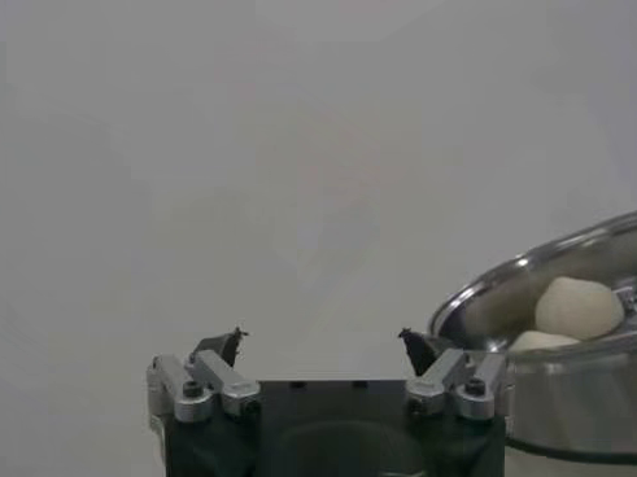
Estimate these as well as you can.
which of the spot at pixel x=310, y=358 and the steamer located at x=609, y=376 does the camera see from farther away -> spot at pixel x=310, y=358
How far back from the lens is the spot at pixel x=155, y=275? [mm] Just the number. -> 586
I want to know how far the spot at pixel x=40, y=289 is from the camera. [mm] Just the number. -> 559
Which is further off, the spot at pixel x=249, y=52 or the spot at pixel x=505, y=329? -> spot at pixel x=249, y=52
